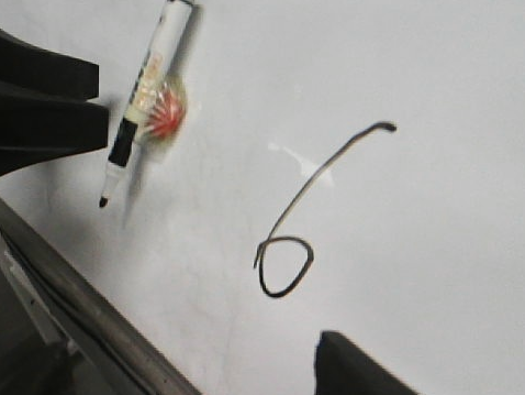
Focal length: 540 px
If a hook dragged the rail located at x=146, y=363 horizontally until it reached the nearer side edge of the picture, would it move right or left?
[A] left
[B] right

A

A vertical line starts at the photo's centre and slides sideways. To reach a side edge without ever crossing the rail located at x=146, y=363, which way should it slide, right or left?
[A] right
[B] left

A

